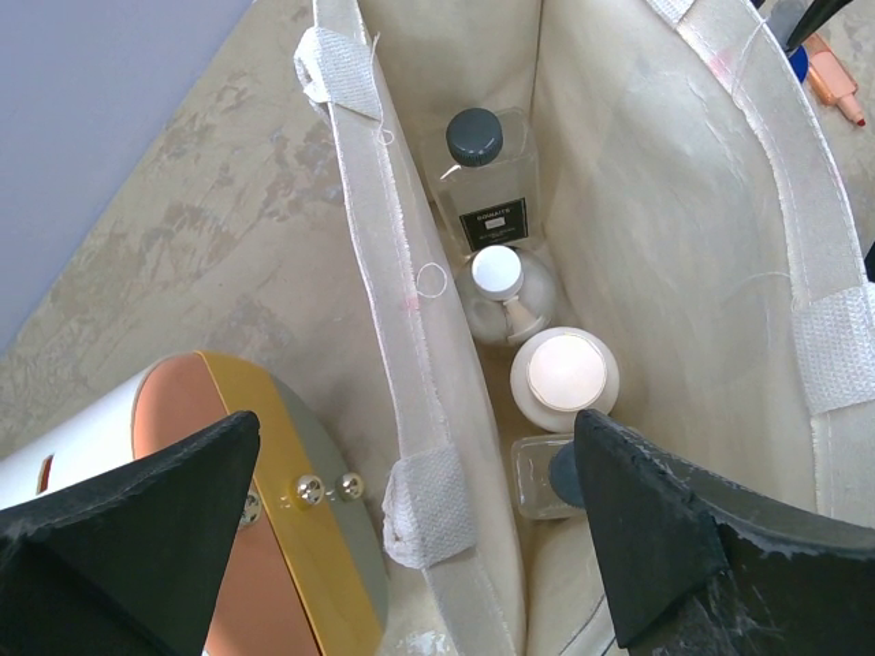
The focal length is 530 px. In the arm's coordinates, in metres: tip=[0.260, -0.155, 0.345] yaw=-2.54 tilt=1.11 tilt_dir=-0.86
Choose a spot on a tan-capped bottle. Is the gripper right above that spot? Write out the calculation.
Tan-capped bottle: pixel (563, 376)
Spot straight below the gripper: (456, 437)
Gap right in the image ≈ 0.044 m
Gap up in the image ≈ 0.043 m
Image right, in the arm's axes = (cos(yaw), sin(yaw)) = (cos(-2.54), sin(-2.54)) = (-0.824, -0.566)
Image up, in the arm's axes = (-sin(yaw), cos(yaw)) = (0.566, -0.824)
Move = gap right × image right + gap up × image up = 0.044 × (-0.824, -0.566) + 0.043 × (0.566, -0.824) = (-0.012, -0.060) m
New position = tip + move = (0.260, -0.155) + (-0.012, -0.060) = (0.248, -0.215) m
Distance to move = √((-0.012)² + (-0.060)²) = 0.061 m
Lined up (within 0.02 m)? 0.061 ≥ 0.02, so no
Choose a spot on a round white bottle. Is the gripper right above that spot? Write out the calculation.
Round white bottle: pixel (503, 294)
Spot straight below the gripper: (456, 437)
Gap right in the image ≈ 0.011 m
Gap up in the image ≈ 0.093 m
Image right, in the arm's axes = (cos(yaw), sin(yaw)) = (cos(-2.54), sin(-2.54)) = (-0.824, -0.566)
Image up, in the arm's axes = (-sin(yaw), cos(yaw)) = (0.566, -0.824)
Move = gap right × image right + gap up × image up = 0.011 × (-0.824, -0.566) + 0.093 × (0.566, -0.824) = (0.044, -0.083) m
New position = tip + move = (0.260, -0.155) + (0.044, -0.083) = (0.304, -0.238) m
Distance to move = √(0.044² + (-0.083)²) = 0.094 m
Lined up (within 0.02 m)? 0.094 ≥ 0.02, so no
